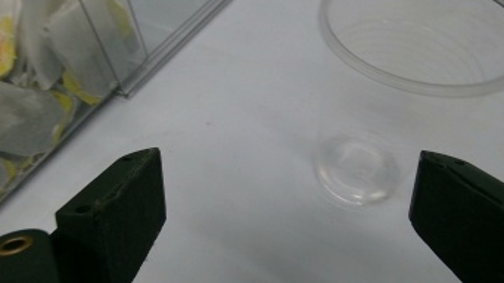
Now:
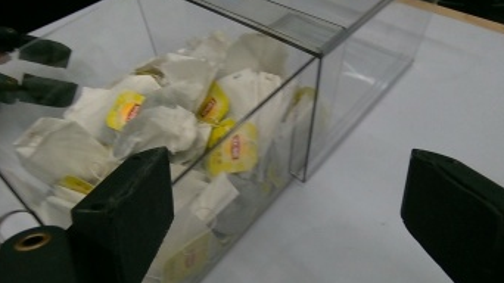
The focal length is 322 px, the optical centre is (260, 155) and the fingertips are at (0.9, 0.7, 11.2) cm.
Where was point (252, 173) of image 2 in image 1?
[29, 78]
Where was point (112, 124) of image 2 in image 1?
out of view
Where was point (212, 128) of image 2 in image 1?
out of view
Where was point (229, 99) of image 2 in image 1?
out of view
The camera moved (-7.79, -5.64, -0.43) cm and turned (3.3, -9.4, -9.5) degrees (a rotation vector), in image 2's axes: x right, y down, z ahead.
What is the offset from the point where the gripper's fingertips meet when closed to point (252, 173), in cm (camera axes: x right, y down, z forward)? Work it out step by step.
Match in image 1: (29, 78)
Lens distortion: small
With the camera's turn undone = (29, 78) rotated by (-3.3, 9.4, 9.5) degrees = (116, 74)
Shift in x = 116 - 252 = -136 px
Pixels from centre = 116 - 260 = -144 px
Depth = (focal length * move right - pixels from centre * move ahead) / shift = (322 * (-7.79) - (-144) * (-0.43)) / (-136) = (-2508.38 - 61.92) / (-136) = -2570.3 / (-136) = 18.9 cm
Right of the camera = (x - centre x) * depth / focal length = (252 - 260) * 18.9 / 322 = -0.5 cm
Down from the camera = (y - centre y) * depth / focal length = (173 - 155) * 18.9 / 322 = 1.1 cm
From the fingertips = (right, down, depth) - fingertips = (-0.5, 1.1, 18.9) - (0.9, 0.7, 11.2) = (-1.4, 0.4, 7.7) cm
Between the fingers? no
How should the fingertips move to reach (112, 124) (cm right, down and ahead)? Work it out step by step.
Match in image 1: out of view, so can't triangulate
Estimated depth ~ 19.6 cm
Right of the camera = (x - centre x) * depth / focal length = (112 - 260) * 19.6 / 322 = -9.0 cm
Down from the camera = (y - centre y) * depth / focal length = (124 - 155) * 19.6 / 322 = -1.9 cm
From the fingertips = (right, down, depth) - fingertips = (-9.0, -1.9, 19.6) - (0.9, 0.7, 11.2) = (-9.9, -2.6, 8.4) cm
Between the fingers? no
